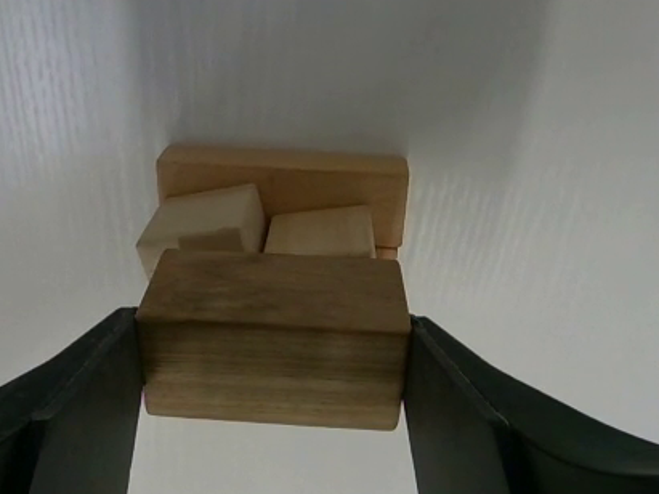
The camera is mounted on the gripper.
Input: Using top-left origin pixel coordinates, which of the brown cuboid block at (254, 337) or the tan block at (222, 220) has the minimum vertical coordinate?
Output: the tan block
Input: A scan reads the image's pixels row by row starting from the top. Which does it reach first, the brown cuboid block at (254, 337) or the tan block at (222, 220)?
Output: the tan block
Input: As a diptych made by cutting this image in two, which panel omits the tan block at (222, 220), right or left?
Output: right
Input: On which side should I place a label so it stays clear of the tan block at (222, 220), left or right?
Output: right
